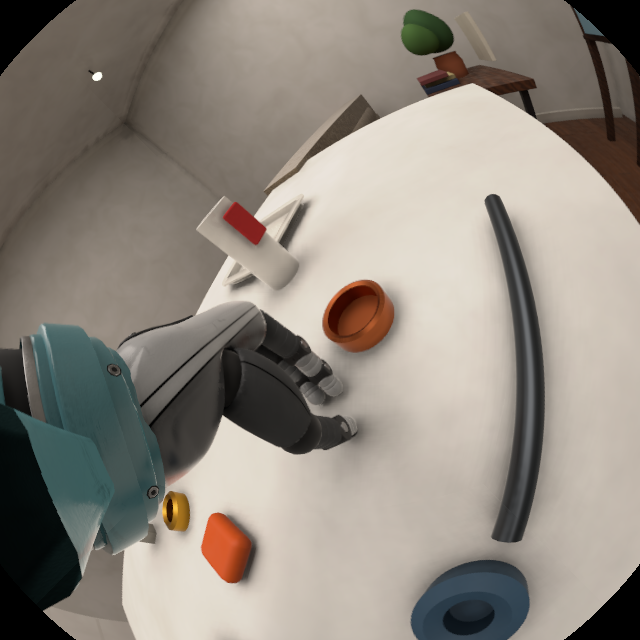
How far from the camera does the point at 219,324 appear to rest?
90 mm

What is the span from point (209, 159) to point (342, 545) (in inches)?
152.49

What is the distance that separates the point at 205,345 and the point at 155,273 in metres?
3.33

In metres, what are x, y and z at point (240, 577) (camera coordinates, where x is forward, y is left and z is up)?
(0.118, 0.070, -0.228)

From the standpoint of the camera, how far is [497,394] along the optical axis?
0.351 ft

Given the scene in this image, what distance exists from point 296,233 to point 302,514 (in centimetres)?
40.2

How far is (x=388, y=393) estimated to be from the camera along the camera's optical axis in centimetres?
15.5

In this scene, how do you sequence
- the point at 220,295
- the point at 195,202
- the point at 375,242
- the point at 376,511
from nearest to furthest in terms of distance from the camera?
the point at 376,511 < the point at 375,242 < the point at 220,295 < the point at 195,202

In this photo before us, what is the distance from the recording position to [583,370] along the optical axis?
7.4 cm

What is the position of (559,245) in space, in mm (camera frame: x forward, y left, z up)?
(109, -175, 54)

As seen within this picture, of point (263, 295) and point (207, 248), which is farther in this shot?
point (207, 248)

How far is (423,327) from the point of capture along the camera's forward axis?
163 millimetres

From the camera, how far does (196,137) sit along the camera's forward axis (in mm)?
2338

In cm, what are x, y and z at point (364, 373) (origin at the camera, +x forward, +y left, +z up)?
(17.7, -3.3, -4.0)

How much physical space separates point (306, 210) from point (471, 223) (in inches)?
13.39

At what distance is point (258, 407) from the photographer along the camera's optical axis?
0.08 meters

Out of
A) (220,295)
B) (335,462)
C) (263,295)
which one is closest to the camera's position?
(335,462)

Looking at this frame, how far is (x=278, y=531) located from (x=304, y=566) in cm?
3.8

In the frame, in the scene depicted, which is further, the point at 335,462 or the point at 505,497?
the point at 335,462

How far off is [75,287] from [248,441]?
3219 mm

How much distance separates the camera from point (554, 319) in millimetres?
98

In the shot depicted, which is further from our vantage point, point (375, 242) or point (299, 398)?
point (375, 242)

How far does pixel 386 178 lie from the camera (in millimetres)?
313
